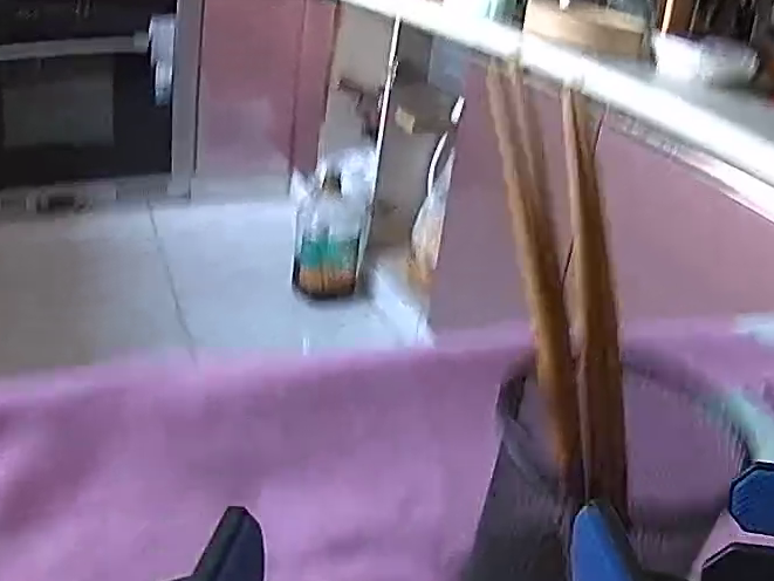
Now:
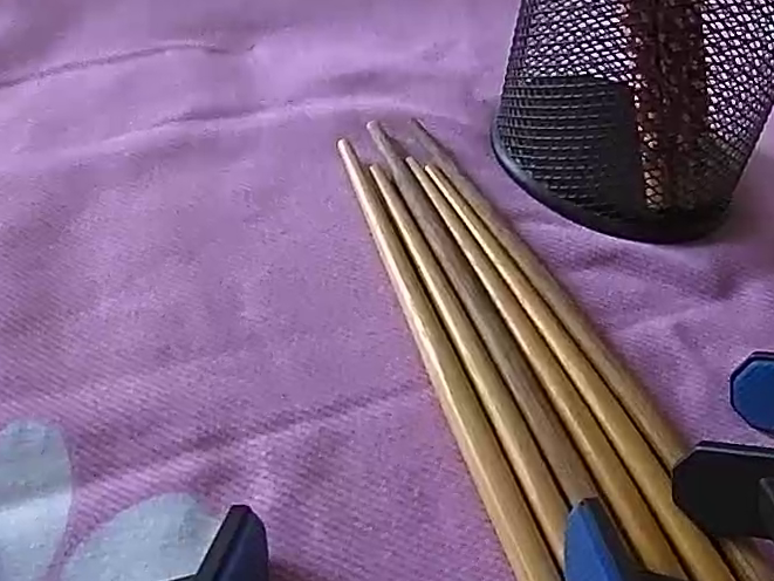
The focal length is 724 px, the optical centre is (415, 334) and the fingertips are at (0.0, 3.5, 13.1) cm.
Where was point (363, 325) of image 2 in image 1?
out of view
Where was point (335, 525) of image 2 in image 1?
out of view
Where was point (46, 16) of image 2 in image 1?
[73, 444]
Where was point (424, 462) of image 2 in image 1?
out of view
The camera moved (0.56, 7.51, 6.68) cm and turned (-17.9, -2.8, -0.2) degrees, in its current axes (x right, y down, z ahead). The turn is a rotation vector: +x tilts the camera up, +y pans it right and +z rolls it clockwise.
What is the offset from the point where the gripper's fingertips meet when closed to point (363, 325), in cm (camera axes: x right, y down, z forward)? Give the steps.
Match in image 1: out of view, so can't triangulate
Depth by eye: about 15.7 cm
Right of the camera = (x - centre x) * depth / focal length = (363 - 415) * 15.7 / 724 = -1.1 cm
Down from the camera = (y - centre y) * depth / focal length = (325 - 334) * 15.7 / 724 = -0.2 cm
From the fingertips = (right, down, depth) - fingertips = (-1.1, -0.2, 15.7) - (0.0, 3.5, 13.1) = (-1.1, -3.7, 2.6) cm
Between the fingers? no
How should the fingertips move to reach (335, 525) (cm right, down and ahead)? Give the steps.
Match in image 1: out of view, so can't triangulate
Depth by eye: about 12.6 cm
Right of the camera = (x - centre x) * depth / focal length = (335 - 415) * 12.6 / 724 = -1.4 cm
Down from the camera = (y - centre y) * depth / focal length = (525 - 334) * 12.6 / 724 = 3.3 cm
From the fingertips = (right, down, depth) - fingertips = (-1.4, 3.3, 12.6) - (0.0, 3.5, 13.1) = (-1.4, -0.2, -0.5) cm
Between the fingers? yes
